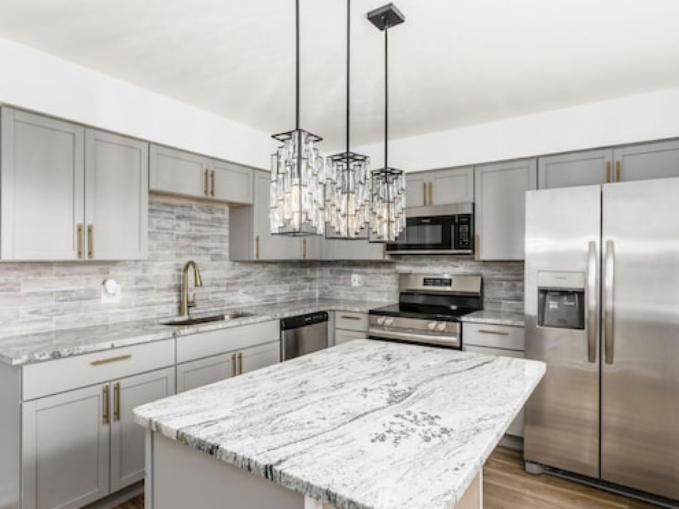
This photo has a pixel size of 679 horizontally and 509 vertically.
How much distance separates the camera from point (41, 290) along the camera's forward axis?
8.70 feet

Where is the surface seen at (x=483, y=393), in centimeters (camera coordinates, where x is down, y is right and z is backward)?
(51, 53, -161)

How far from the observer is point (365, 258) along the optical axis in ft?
13.5

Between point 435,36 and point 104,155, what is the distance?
6.60 feet

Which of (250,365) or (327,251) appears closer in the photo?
(250,365)

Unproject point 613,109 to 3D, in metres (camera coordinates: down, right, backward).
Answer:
(-0.99, 1.86, -2.93)

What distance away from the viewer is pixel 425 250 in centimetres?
373

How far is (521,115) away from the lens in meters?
3.27

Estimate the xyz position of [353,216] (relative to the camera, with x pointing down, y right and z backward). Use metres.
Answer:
(-0.16, 0.06, -1.77)

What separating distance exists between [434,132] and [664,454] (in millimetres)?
2692

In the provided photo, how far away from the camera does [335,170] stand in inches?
68.3

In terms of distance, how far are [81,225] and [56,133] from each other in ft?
1.70

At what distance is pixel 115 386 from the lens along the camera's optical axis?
2435 millimetres

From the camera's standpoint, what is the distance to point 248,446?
1.18m

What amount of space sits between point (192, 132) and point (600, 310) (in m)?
2.91

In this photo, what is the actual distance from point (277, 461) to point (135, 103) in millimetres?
2498

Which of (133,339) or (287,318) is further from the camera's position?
(287,318)

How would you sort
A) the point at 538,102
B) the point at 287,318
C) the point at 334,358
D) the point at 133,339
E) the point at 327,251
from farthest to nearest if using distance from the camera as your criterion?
the point at 327,251, the point at 287,318, the point at 538,102, the point at 133,339, the point at 334,358

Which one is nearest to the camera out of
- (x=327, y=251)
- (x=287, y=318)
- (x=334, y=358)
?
(x=334, y=358)

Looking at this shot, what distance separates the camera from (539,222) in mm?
2767

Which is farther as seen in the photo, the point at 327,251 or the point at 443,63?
the point at 327,251

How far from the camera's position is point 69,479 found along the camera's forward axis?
228cm

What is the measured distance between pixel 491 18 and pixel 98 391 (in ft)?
8.84
